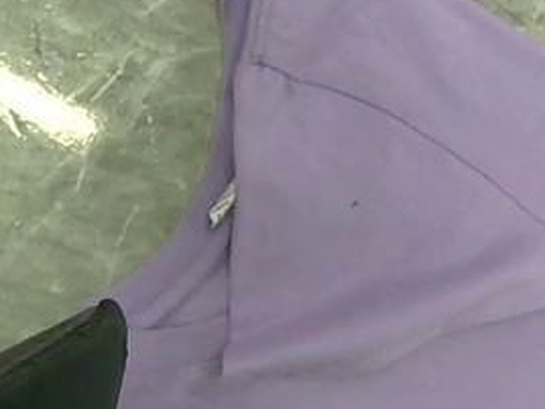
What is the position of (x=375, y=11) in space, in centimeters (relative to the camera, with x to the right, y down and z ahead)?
(5.0, -9.3, 38.6)

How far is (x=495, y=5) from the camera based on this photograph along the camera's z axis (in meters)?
0.407

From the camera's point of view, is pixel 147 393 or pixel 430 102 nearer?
pixel 147 393

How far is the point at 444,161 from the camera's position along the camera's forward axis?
39.5 cm

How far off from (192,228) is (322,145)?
0.072m

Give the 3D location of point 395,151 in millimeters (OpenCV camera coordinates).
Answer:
(61, -26, 388)

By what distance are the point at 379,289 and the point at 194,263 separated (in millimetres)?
91

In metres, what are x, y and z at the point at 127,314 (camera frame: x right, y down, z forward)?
(-0.061, 0.047, 0.348)

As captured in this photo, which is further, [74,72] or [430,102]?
[430,102]

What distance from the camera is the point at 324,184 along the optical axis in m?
0.376

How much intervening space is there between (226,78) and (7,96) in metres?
0.090

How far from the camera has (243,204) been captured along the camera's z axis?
1.194 ft

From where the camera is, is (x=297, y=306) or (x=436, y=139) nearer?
(x=297, y=306)

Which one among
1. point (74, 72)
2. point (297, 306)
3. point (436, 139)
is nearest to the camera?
point (74, 72)

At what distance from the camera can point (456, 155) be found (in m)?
0.398

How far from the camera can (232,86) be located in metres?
0.364

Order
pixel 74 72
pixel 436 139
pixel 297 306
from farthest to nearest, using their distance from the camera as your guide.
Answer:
pixel 436 139
pixel 297 306
pixel 74 72

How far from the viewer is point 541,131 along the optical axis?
414mm

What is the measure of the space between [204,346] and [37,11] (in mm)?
156

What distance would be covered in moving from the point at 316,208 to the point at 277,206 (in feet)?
0.062

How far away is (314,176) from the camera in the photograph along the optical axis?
0.374 metres

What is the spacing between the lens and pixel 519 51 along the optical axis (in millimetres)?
410

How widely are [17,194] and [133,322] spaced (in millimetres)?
70
